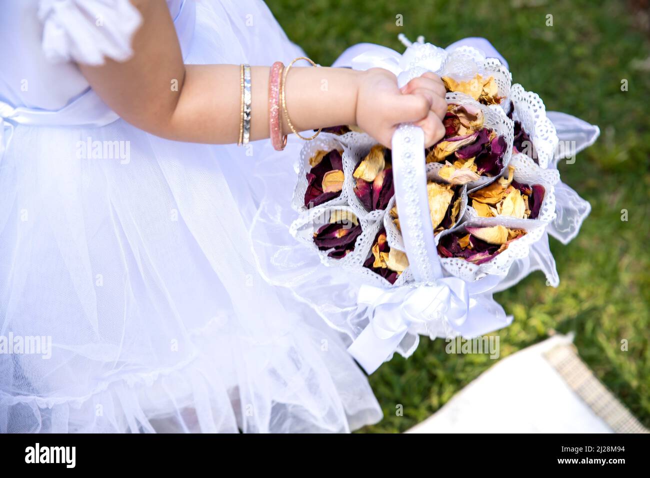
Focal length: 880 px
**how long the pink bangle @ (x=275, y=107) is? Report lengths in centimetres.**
5.3

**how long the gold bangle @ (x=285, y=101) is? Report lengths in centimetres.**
4.5

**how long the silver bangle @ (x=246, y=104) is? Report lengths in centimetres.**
4.8

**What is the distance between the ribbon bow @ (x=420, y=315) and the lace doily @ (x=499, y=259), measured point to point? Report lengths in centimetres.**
5.7

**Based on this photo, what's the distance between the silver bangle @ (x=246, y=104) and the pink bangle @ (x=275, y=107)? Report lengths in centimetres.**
1.8

